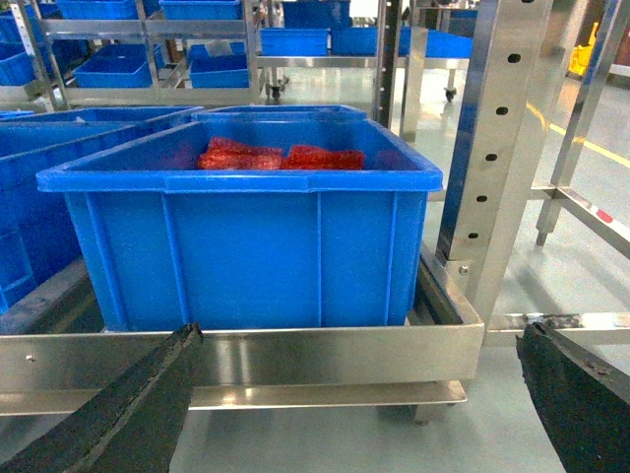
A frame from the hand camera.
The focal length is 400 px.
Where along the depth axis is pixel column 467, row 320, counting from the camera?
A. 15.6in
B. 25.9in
A
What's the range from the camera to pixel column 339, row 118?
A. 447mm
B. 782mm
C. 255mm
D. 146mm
B
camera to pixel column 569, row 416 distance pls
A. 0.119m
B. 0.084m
B
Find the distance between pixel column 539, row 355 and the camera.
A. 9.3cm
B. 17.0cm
A
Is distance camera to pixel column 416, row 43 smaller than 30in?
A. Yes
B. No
B
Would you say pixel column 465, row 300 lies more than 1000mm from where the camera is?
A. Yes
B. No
B
